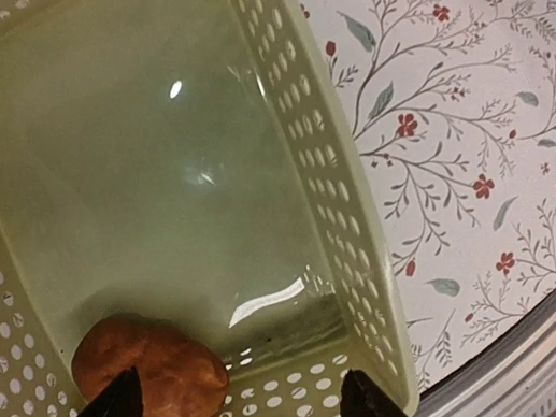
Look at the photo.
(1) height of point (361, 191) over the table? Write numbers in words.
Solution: Eight centimetres
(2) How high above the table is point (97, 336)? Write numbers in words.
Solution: Three centimetres
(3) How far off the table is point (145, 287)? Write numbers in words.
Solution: Zero centimetres
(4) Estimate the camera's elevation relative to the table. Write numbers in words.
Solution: Twenty-one centimetres
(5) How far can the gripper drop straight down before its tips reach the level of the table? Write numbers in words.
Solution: Twelve centimetres
